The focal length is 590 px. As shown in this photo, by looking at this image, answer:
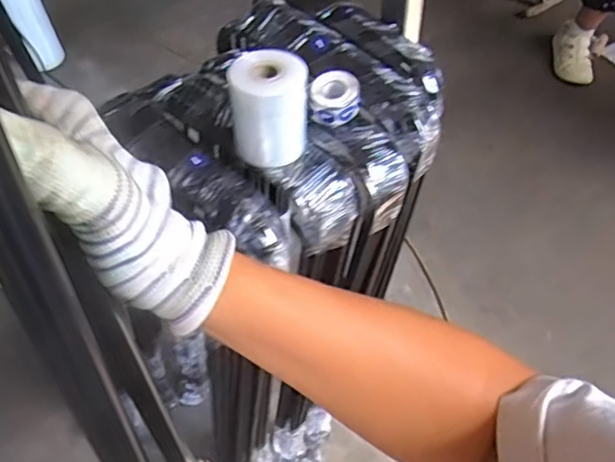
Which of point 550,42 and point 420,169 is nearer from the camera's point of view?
point 420,169

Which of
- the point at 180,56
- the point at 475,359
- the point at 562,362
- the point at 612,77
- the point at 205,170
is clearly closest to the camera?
the point at 475,359

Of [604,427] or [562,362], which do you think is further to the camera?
[562,362]

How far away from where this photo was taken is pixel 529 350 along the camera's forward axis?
1.424 metres

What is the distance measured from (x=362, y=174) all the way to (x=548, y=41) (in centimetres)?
166.9

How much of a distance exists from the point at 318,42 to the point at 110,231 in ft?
2.005

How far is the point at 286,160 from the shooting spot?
684 mm

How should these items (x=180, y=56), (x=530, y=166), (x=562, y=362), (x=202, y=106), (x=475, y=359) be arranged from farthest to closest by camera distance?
(x=180, y=56)
(x=530, y=166)
(x=562, y=362)
(x=202, y=106)
(x=475, y=359)

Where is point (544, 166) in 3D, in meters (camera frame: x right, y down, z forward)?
(0.700, -0.192, 1.759)

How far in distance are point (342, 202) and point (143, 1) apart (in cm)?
201.1

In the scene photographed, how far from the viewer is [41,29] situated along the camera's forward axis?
6.214 feet

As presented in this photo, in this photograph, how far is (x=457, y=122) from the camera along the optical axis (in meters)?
1.839

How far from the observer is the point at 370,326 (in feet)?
0.904

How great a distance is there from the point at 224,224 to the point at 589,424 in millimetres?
449

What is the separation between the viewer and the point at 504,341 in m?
1.416

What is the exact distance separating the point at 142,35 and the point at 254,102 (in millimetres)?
1867

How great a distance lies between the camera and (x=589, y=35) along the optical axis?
1.914 m

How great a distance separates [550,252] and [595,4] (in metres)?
0.757

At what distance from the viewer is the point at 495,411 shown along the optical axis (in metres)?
0.276

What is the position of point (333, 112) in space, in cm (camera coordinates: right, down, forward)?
(3.1, -13.8, 69.0)

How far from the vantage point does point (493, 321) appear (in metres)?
1.414

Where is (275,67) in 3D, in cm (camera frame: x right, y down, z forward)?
(-3.4, -17.2, 61.9)

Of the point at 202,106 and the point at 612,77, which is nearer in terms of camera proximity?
the point at 202,106
